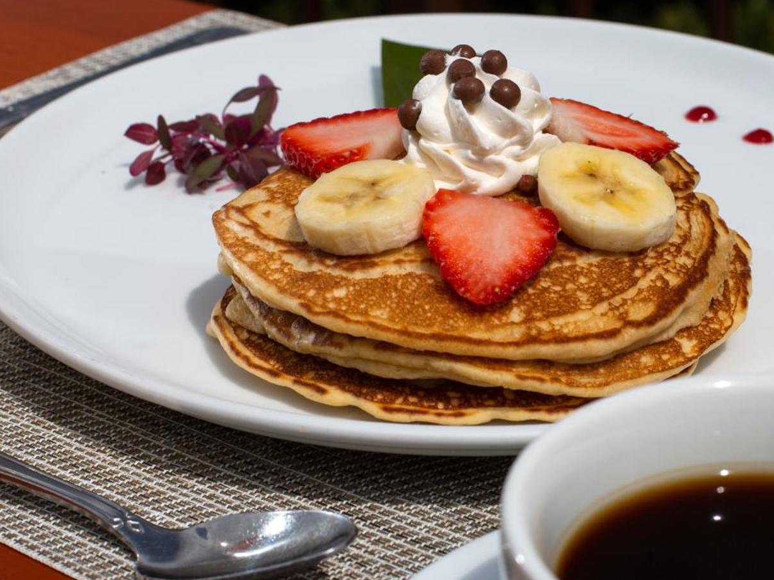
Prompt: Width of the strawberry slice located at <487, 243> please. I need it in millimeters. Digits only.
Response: 31

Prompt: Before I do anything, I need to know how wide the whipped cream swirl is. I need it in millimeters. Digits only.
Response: 39

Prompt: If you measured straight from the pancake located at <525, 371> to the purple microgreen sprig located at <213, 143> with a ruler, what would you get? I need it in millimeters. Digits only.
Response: 168

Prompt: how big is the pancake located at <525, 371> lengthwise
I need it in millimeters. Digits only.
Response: 121

